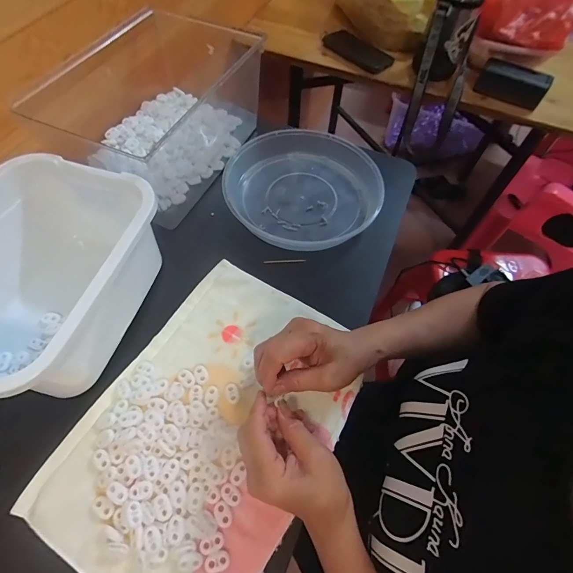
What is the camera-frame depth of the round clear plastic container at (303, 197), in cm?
52.5
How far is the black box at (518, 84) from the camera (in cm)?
71.2
